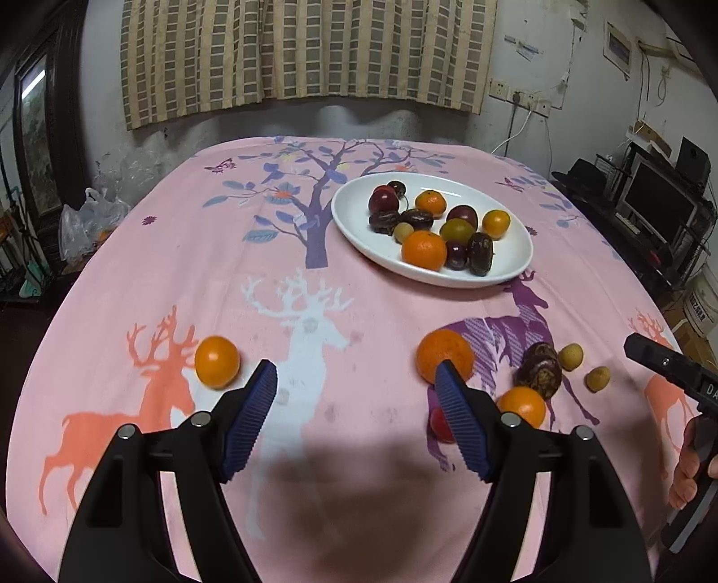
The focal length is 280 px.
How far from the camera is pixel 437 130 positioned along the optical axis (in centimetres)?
94.4

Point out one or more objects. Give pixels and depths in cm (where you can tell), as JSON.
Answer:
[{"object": "pink deer-print cloth", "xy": [314, 341], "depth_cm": 21.9}, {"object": "curtain", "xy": [305, 49]}, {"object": "red cherry", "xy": [440, 425]}, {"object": "monitor", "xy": [659, 206]}, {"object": "white oval plate", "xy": [355, 211], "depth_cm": 34.4}]

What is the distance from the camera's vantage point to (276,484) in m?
0.139

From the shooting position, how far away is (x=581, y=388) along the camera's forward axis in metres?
0.187

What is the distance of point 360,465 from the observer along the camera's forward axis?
154mm

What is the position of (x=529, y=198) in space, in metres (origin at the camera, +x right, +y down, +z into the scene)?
(0.362, -0.200, 0.466)

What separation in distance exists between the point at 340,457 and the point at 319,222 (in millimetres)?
271

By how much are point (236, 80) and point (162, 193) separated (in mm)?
543

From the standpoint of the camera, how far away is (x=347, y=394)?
190 millimetres

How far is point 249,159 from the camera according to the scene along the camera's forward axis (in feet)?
1.582

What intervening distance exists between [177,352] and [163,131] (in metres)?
1.190

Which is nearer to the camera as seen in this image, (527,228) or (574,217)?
(527,228)

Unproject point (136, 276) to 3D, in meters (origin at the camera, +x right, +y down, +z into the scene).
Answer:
(-0.254, -0.021, 0.246)

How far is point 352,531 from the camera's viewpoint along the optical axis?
12.0 cm

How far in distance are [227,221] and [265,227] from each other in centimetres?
5.8

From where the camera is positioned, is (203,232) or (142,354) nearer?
(142,354)

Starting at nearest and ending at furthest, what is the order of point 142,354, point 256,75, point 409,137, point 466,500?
1. point 466,500
2. point 142,354
3. point 256,75
4. point 409,137

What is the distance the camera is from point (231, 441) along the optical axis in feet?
0.218
